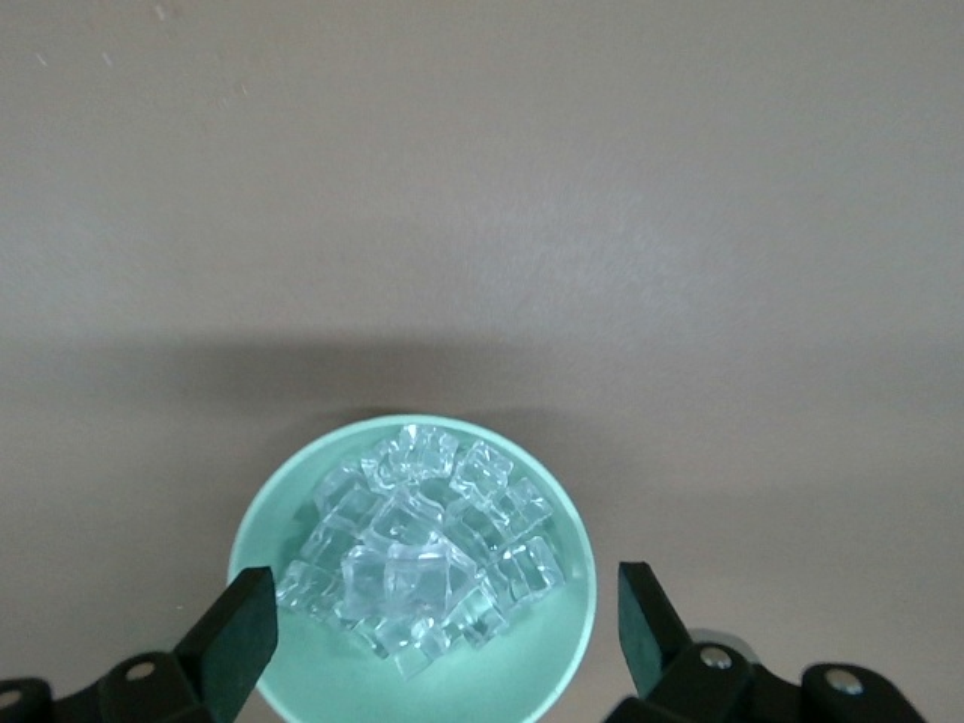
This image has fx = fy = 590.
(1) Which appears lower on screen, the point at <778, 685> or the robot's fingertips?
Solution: In the picture, the point at <778, 685> appears lower than the robot's fingertips.
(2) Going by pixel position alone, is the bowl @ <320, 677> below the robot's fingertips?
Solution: Yes.
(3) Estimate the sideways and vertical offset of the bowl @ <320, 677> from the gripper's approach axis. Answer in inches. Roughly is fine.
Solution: Shift 2 inches to the left and 3 inches down.
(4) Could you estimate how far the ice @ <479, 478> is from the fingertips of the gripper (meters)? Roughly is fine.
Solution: The ice @ <479, 478> is 0.06 meters away.
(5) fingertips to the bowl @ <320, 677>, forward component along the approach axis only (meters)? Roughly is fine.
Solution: Close to 0.06 meters.
